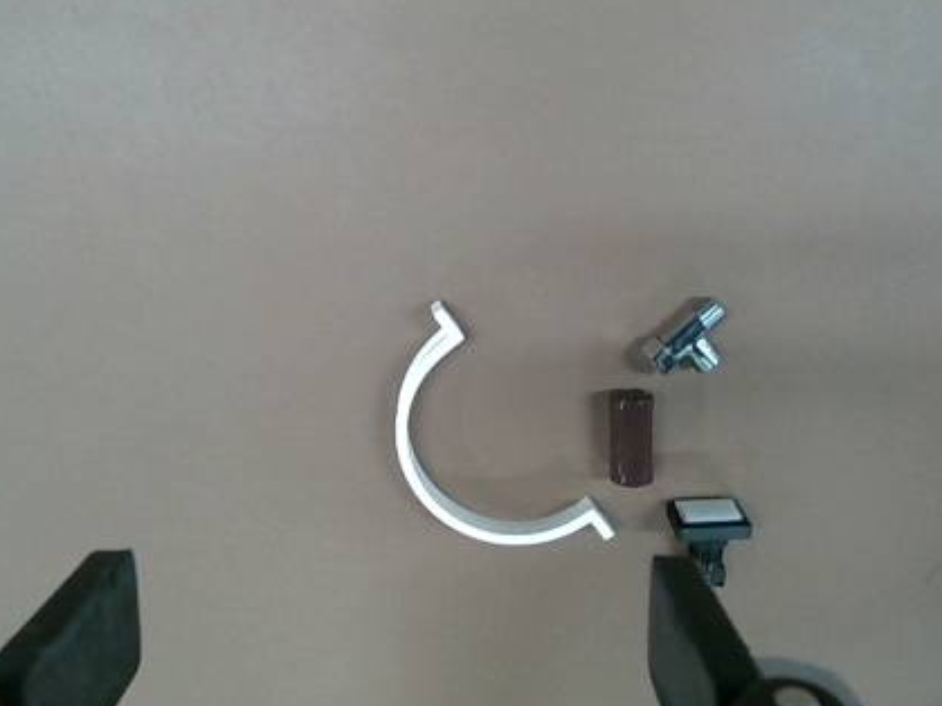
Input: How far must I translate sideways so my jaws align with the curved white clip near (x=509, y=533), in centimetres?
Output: Right 5.2 cm
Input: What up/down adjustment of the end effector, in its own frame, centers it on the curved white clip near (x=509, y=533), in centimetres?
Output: Down 15.2 cm
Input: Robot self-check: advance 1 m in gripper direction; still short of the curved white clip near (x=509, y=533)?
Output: No
